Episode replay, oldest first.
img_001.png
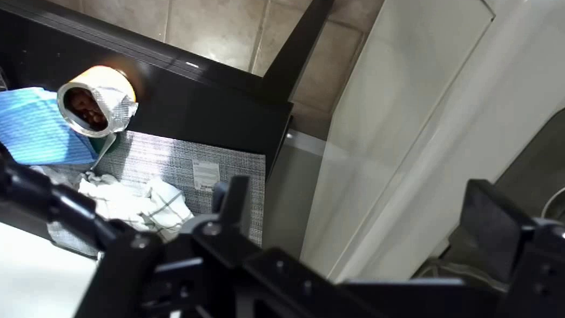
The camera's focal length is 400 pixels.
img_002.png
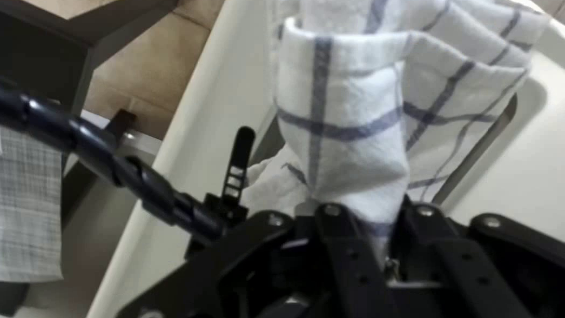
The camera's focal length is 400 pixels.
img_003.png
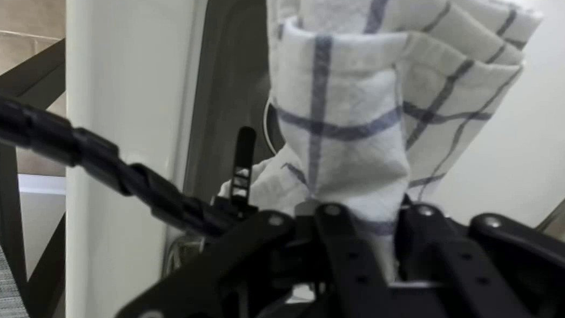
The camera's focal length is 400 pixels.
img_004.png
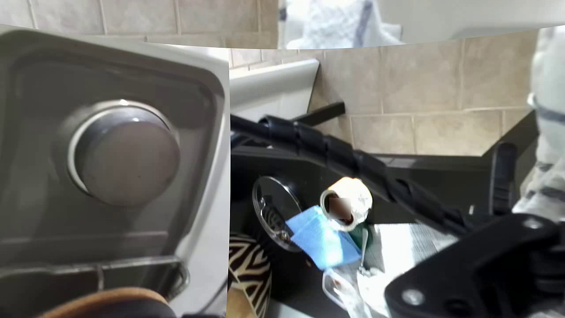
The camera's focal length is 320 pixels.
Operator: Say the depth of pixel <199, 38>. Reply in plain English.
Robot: Close to 46.4 inches.
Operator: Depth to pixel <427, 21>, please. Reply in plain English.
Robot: Depth: 11.1 inches.
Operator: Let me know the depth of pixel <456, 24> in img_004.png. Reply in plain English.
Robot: It's about 11.0 inches away.
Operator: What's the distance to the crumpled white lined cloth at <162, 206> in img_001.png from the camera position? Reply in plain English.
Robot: The camera is 26.4 inches from the crumpled white lined cloth at <162, 206> in img_001.png.
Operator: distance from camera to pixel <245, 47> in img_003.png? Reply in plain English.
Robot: Roughly 11.4 inches.
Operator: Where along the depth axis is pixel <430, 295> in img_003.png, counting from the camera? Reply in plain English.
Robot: 3.7 inches, roughly.
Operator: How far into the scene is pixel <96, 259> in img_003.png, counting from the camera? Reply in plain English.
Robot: I'd say 12.7 inches.
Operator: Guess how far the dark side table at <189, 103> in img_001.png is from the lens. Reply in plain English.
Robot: Maybe 23.4 inches.
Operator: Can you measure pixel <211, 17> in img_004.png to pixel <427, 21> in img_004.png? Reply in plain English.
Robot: 40.2 inches or so.
